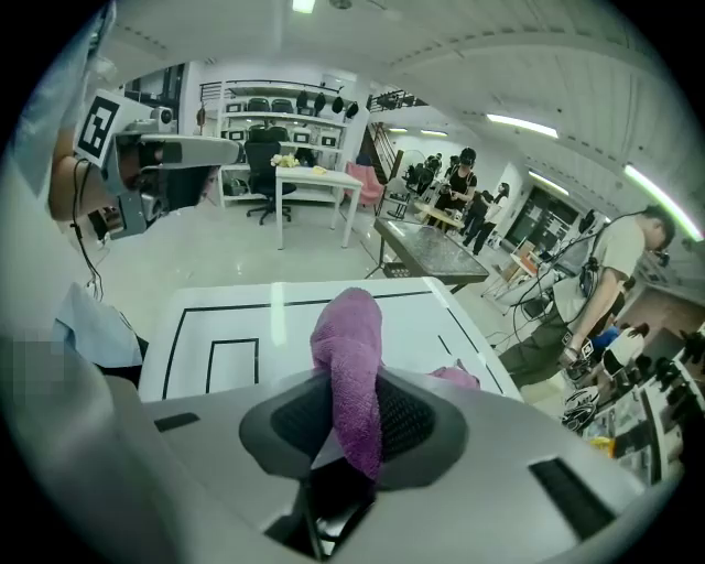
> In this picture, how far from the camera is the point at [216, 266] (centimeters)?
That's 131.1 cm.
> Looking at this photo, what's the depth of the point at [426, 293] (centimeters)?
Estimated at 37.0 cm.
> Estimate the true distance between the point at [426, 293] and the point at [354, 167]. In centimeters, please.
Around 337.5 cm, point to point.
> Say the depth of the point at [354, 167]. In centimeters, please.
Roughly 283.1 cm from the viewpoint.
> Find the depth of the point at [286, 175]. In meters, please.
I'd estimate 1.200 m.
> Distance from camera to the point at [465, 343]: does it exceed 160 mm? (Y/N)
Y
